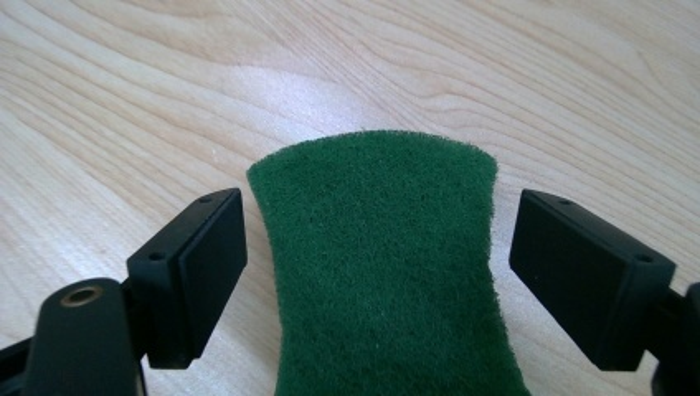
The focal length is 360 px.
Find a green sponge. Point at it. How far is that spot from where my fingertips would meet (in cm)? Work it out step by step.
Where the fingertips would meet: pixel (377, 218), depth ~ 11.2 cm
Green sponge: pixel (372, 197), depth ~ 10.5 cm
Forward = object depth - fingertip depth = 10.5 - 11.2 = -0.7 cm
Right of the fingertips ~ -0.2 cm
Down from the fingertips ~ -0.7 cm
Distance = sqrt(forward**2 + right**2 + down**2) = sqrt((-0.7)**2 + (-0.2)**2 + (-0.7)**2) = 1.0 cm
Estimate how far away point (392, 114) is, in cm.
14.3
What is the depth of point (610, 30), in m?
0.162
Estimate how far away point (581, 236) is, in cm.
7.3
